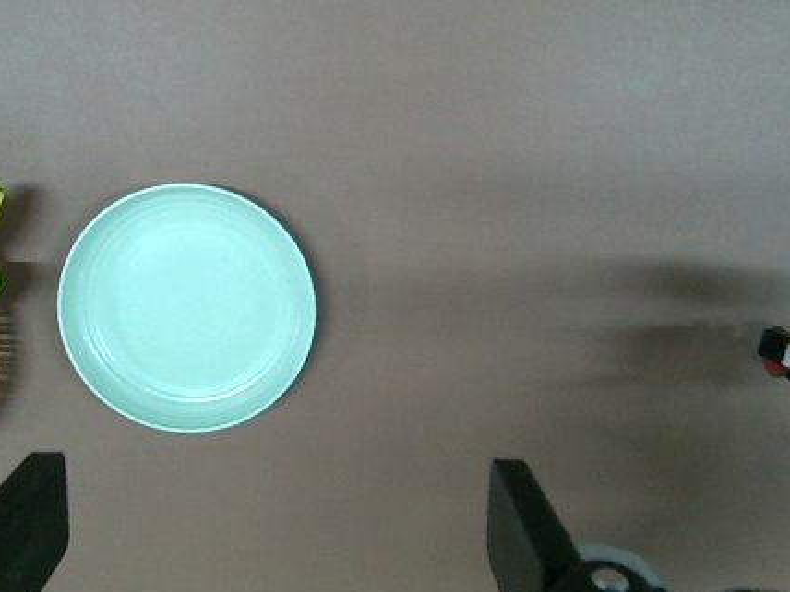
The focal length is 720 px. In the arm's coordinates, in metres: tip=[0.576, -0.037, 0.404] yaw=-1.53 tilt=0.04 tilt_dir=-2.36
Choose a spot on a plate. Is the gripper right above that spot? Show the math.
Plate: pixel (185, 290)
Spot straight below the gripper: (298, 251)
Error right in the picture ≈ -0.090 m
Error up in the picture ≈ -0.032 m
Picture right, in the arm's axes = (cos(yaw), sin(yaw)) = (cos(-1.53), sin(-1.53)) = (0.041, -0.999)
Picture up, in the arm's axes = (-sin(yaw), cos(yaw)) = (0.999, 0.041)
Move = error right × picture right + error up × picture up = -0.090 × (0.041, -0.999) + (-0.032) × (0.999, 0.041) = (-0.036, 0.089) m
Target = tip + move = (0.576, -0.037) + (-0.036, 0.089) = (0.540, 0.052) m
Length of the move = √((-0.036)² + 0.089²) = 0.096 m
Lined up (within 0.02 m)? 0.096 ≥ 0.02, so no
